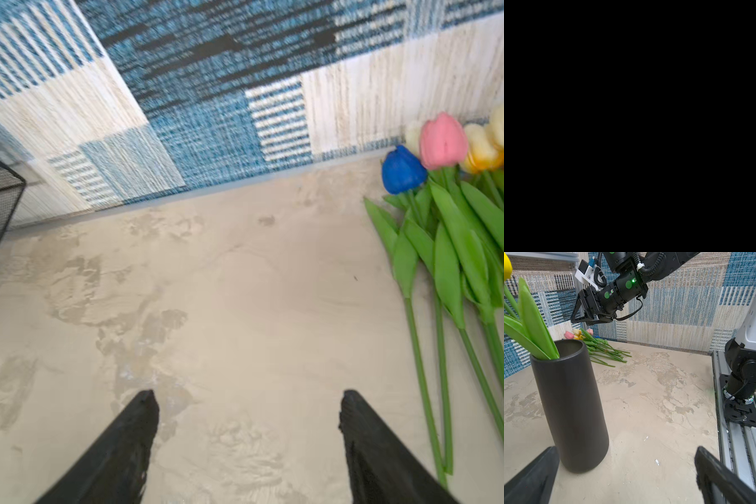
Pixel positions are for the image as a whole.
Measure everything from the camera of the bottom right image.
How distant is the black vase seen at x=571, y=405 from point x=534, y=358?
The distance is about 7.0 cm.
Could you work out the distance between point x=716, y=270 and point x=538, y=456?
That's roughly 71.6 cm.
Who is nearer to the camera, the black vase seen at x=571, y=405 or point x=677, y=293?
The black vase seen at x=571, y=405 sits closer.
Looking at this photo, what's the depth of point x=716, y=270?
It's roughly 52.7 cm from the lens.
